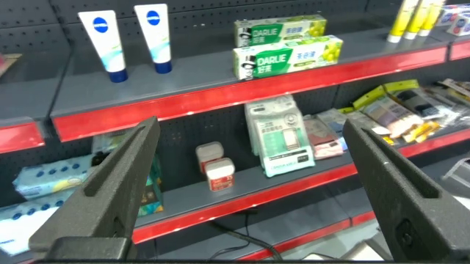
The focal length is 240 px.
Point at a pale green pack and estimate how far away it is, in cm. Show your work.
Position in the image: (286, 152)
Edges: (275, 111), (290, 171)
Span in the image = sqrt((290 - 275)^2 + (171 - 111)^2) = 62 px
Actual span: about 20.9 cm
Depth = focal length * actual span / span in the image = 240 * 20.9 / 62 = 80.9 cm
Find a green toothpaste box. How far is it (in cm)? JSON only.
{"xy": [272, 30], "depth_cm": 56.3}
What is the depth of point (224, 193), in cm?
79.8
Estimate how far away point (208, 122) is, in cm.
85.5
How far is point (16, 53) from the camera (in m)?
0.589
